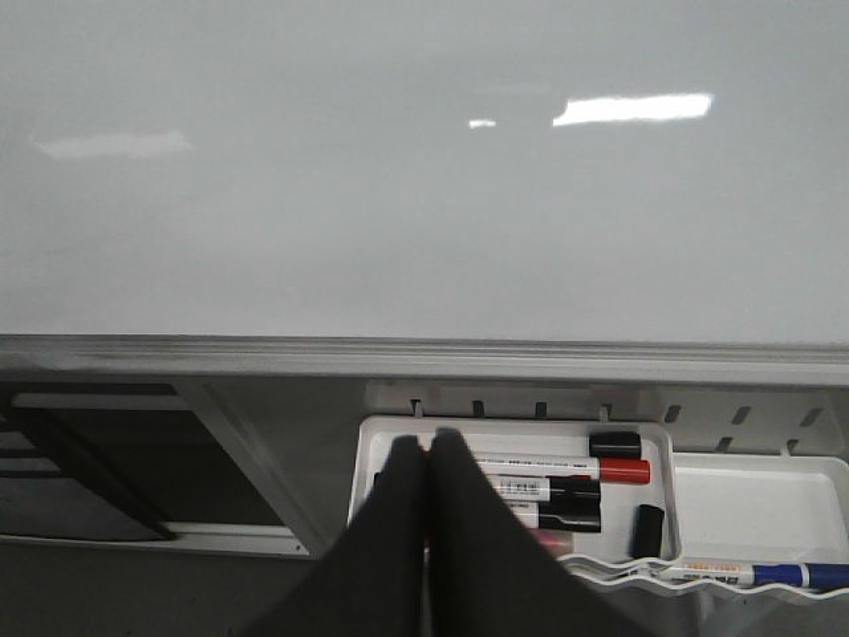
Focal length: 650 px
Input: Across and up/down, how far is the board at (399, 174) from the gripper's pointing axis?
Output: 11 mm to the left, then 26 mm up
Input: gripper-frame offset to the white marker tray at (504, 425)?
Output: 52 mm to the right, then 151 mm down, then 268 mm forward
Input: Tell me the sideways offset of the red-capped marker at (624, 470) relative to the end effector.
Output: 122 mm to the right
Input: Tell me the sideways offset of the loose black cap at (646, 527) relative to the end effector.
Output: 130 mm to the right
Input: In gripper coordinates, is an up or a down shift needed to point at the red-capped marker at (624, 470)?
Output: down
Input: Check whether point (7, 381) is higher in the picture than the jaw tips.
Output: yes
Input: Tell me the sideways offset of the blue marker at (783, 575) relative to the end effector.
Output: 215 mm to the right
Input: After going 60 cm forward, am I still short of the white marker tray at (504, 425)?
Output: no
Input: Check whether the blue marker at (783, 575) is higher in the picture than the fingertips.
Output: no
